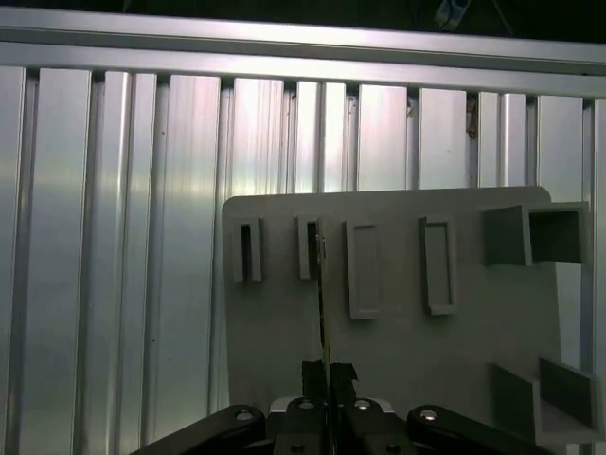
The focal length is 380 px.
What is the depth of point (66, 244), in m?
0.226
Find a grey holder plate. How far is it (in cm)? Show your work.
Location: (432, 310)
Edges: (227, 324), (557, 315)
Apparent size = sqrt((557 - 227)**2 + (324 - 315)**2) = 330 px
Physical size ~ 20.4 cm
Distance = focal length * physical size / apparent size = 380 * 20.4 / 330 = 23.5 cm
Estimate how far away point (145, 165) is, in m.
0.232
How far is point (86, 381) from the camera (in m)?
0.225
